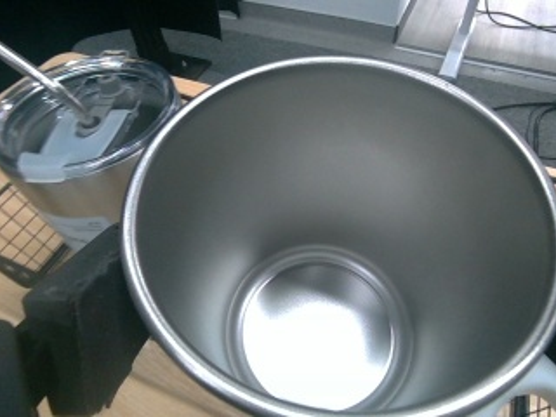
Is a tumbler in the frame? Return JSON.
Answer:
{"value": true}
